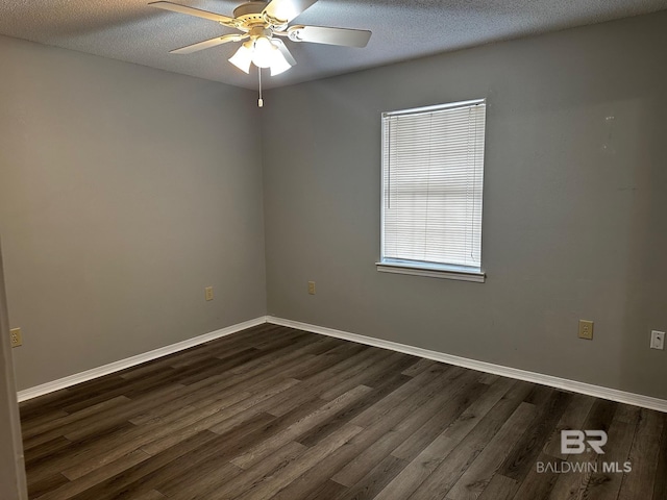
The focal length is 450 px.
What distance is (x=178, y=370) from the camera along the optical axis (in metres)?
3.50

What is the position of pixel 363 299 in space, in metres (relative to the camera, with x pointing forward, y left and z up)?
(4.05, -0.27, -0.45)

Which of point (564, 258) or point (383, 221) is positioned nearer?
point (564, 258)

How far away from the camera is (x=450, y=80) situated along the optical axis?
3344 millimetres

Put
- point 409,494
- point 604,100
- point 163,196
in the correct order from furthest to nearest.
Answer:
1. point 163,196
2. point 604,100
3. point 409,494

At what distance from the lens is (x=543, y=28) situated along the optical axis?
112 inches

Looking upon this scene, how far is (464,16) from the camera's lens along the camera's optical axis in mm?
2600

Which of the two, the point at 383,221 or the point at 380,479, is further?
the point at 383,221

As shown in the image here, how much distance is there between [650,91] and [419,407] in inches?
92.6

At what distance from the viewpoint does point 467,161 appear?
335 centimetres

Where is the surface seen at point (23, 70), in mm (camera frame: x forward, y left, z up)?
(2920, 2009, 1165)

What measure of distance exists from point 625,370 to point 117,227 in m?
3.69

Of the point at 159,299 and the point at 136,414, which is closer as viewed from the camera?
the point at 136,414

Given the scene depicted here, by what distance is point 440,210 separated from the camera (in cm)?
354

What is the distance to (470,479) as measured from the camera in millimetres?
2148

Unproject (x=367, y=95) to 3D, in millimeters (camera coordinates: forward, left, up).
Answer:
(3783, -284, 1299)

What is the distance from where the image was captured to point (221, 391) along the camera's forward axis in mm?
3139

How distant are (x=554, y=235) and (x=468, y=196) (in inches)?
26.3

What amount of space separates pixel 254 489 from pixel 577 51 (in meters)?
3.13

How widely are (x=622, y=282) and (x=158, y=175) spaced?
3459mm

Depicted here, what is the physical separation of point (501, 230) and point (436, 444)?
1.58 m

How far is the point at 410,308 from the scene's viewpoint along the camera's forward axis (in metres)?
3.77

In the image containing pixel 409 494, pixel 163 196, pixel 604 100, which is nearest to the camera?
pixel 409 494
